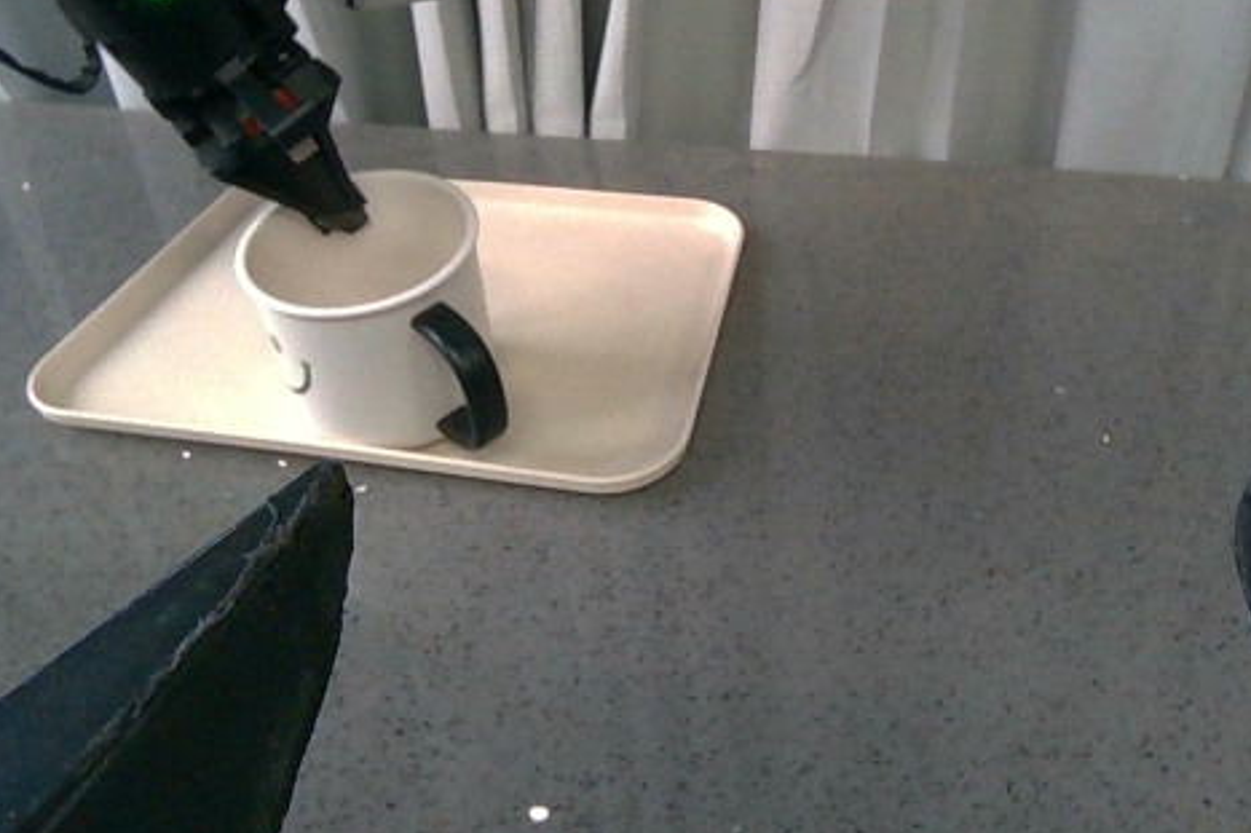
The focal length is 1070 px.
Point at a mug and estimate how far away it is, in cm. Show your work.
Location: (371, 312)
Edges: (270, 333), (484, 300)
Span in the image = √((484 - 270)² + (333 - 300)²) = 217 px
Actual span ≈ 8.4 cm
Distance from the camera = focal length × actual span / span in the image = 1070 × 8.4 / 217 = 41.4 cm
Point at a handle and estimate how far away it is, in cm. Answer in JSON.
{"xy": [478, 421], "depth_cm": 43.2}
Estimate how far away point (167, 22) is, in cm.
35.2
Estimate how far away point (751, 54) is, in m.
0.681
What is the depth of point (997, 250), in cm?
58.9
